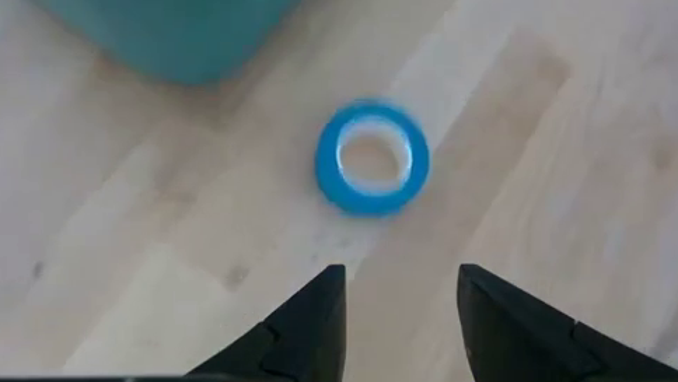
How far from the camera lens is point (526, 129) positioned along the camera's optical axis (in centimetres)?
29.5

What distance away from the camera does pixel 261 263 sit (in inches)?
9.92

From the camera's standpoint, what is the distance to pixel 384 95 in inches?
11.27

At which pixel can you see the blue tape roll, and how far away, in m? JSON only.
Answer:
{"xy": [373, 156], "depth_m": 0.276}

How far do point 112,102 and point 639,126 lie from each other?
342 millimetres

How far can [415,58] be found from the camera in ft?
0.97

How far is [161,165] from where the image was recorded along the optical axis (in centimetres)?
25.7

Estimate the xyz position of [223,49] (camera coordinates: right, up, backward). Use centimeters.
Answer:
(-5.8, 7.1, -23.3)

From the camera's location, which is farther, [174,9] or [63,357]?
[63,357]

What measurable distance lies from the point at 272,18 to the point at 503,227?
0.18 meters

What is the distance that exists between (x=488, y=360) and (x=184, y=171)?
0.696 ft

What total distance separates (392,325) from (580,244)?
0.439 ft

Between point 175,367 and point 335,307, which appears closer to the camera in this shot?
point 335,307

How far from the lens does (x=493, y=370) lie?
83mm

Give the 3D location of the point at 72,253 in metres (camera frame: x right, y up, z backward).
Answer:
(-0.139, -0.033, -0.240)

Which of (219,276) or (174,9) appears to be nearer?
(174,9)

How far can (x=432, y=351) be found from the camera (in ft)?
0.83

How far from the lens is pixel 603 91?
31.1cm
